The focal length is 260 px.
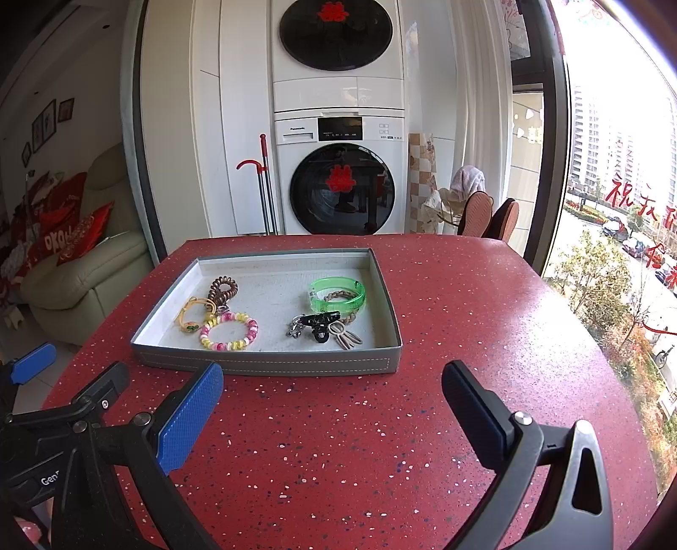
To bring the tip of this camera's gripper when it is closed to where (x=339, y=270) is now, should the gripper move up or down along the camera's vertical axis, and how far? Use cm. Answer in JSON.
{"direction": "up", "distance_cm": 6.5}

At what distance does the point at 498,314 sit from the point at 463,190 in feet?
2.48

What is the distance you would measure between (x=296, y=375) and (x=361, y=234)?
110.2 centimetres

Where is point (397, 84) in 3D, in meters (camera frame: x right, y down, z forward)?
(0.294, -0.904, 0.862)

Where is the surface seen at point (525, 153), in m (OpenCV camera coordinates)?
(1.082, -0.756, 0.997)

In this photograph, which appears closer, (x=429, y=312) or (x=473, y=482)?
(x=473, y=482)

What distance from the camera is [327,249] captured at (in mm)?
394

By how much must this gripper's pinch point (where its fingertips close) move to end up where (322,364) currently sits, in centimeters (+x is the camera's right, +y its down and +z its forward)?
(-0.9, 3.0, 9.6)

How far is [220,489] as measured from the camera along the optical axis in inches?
5.48

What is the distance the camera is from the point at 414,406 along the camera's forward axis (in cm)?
20.3

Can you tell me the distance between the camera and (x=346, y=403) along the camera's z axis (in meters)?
0.21

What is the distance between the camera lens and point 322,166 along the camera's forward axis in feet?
3.56

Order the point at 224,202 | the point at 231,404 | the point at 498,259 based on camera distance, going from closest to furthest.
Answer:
the point at 231,404 < the point at 498,259 < the point at 224,202

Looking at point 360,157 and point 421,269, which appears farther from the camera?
point 360,157

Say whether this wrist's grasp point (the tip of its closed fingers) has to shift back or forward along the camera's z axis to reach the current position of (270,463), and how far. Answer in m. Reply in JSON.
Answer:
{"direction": "forward", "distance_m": 0.034}

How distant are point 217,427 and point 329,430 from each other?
9.8 cm

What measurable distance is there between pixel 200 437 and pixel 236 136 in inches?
49.06

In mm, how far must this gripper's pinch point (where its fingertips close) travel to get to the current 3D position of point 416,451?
117

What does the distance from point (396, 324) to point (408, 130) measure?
1104 mm

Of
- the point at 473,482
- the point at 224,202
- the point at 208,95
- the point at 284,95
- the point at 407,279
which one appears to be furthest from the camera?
the point at 224,202

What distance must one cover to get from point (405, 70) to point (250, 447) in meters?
1.33

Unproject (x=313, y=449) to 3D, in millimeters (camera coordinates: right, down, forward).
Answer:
(-14, 125, 175)

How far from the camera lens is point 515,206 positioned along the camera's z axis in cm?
71.5

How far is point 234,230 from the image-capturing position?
49.73 inches

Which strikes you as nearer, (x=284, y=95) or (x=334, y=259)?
(x=334, y=259)

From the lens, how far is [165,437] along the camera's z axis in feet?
0.18

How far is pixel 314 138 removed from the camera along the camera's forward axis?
1.01m
